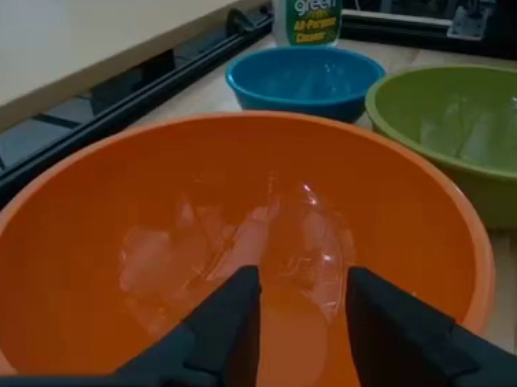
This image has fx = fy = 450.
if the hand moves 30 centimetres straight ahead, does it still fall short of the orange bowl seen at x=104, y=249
no
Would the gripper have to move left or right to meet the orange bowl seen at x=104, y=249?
left
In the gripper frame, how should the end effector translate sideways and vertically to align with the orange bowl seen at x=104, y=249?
10.9 centimetres to the left; 5.3 centimetres down
